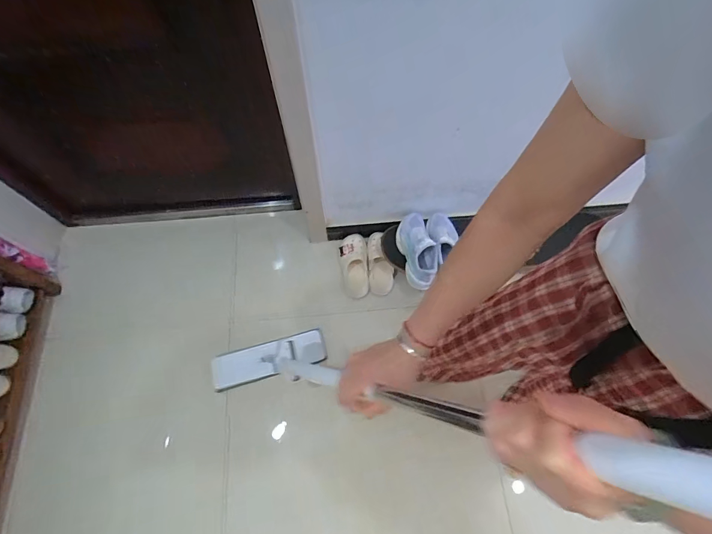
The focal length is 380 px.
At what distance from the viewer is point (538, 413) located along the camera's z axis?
261 mm

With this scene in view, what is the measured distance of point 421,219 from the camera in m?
1.210

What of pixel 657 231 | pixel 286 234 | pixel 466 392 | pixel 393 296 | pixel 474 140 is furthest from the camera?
pixel 286 234

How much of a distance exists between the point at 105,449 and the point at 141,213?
0.780 meters

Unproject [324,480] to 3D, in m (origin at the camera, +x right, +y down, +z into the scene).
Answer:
(-0.093, 0.629, 1.114)

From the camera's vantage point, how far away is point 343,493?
1100 mm

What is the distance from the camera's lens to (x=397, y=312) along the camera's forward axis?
4.147 feet

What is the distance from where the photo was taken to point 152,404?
1250mm

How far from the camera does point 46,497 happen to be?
3.509 ft

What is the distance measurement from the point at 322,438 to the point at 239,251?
0.723 metres

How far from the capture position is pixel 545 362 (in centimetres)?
60.6

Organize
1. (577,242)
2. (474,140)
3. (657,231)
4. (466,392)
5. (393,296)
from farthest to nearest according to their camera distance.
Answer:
(393,296) > (466,392) > (474,140) > (577,242) > (657,231)

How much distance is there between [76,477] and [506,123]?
1.605m

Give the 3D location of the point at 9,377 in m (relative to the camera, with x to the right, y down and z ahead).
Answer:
(-1.002, 0.320, 1.092)

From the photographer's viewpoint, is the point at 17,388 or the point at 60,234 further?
the point at 60,234

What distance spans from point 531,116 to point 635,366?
80.4 cm

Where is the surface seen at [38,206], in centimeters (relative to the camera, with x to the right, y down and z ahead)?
(-101.4, -19.3, 120.8)

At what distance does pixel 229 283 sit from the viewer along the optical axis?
1417 mm

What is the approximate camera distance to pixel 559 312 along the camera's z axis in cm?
53.8

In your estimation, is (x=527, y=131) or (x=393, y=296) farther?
(x=393, y=296)

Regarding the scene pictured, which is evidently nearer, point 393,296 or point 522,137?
point 522,137

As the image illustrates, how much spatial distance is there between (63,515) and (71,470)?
116 millimetres

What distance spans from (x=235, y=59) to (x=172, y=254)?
0.769 metres
